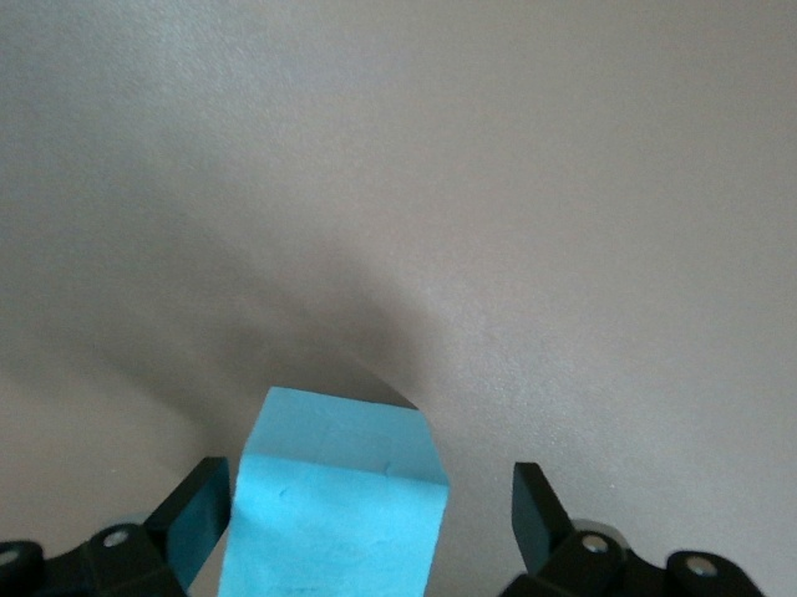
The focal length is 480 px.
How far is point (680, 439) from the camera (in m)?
0.22
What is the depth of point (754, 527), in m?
0.23
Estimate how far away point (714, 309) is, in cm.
21.2
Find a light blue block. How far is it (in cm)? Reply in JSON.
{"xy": [341, 488], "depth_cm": 13.9}
